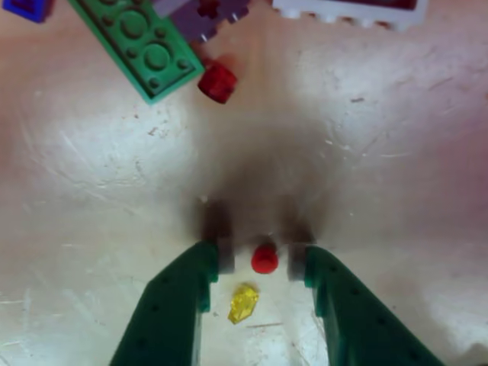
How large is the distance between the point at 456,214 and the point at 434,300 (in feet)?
0.086

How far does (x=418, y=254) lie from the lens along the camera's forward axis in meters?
0.064

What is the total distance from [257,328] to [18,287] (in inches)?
2.47

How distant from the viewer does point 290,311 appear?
0.231ft

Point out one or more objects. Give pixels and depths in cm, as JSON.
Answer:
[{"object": "table", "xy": [396, 175], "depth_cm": 5.6}, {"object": "tiny red stud", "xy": [264, 260], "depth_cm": 6.0}, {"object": "yellow chip", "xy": [243, 303], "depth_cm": 6.8}]

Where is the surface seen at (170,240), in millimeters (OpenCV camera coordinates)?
(-17, 12, 62)

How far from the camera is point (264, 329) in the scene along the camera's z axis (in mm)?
73

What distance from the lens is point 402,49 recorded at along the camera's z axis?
47 mm

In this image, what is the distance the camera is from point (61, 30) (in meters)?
0.045

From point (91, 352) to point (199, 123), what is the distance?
0.074 metres

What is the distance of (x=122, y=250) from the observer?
63 millimetres

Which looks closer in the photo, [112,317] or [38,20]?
[38,20]

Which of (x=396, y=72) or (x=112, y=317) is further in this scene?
(x=112, y=317)

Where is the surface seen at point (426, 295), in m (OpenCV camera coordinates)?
(0.048, 0.029, 0.069)

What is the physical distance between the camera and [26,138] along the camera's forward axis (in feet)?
0.171

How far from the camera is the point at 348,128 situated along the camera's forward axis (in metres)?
0.052

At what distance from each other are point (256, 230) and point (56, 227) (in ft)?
0.149

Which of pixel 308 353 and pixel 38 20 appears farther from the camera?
pixel 308 353
